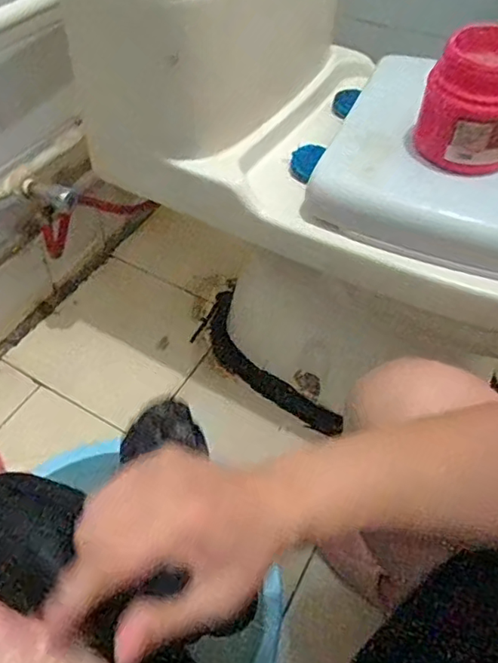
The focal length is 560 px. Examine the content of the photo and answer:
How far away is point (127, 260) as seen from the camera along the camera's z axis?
1.061 meters

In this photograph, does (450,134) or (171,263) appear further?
(171,263)

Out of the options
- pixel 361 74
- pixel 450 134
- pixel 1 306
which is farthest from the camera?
pixel 1 306

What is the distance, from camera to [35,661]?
11.22 inches

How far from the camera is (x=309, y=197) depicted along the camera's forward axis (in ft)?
1.903

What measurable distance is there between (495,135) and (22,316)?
82.4cm

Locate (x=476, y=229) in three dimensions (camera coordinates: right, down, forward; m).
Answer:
(0.215, -0.097, 0.535)

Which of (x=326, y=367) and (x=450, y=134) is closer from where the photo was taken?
(x=450, y=134)

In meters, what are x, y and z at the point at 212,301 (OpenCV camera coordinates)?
(-0.071, -0.058, 1.078)

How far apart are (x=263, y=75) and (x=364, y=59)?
0.148 metres

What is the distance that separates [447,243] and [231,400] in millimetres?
489

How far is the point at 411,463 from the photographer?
0.346 m

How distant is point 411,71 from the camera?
0.730 meters

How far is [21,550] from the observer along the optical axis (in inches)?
12.18

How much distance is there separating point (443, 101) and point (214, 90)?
1.376ft

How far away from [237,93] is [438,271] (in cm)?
45.6

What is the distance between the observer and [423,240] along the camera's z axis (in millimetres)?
551

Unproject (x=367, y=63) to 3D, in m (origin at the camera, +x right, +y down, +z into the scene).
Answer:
(0.173, -0.390, 0.804)

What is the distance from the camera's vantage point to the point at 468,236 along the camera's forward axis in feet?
1.758

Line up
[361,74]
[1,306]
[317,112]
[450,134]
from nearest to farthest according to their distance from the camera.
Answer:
[450,134], [317,112], [361,74], [1,306]

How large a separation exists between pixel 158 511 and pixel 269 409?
0.653 metres

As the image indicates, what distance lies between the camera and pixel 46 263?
100.9cm
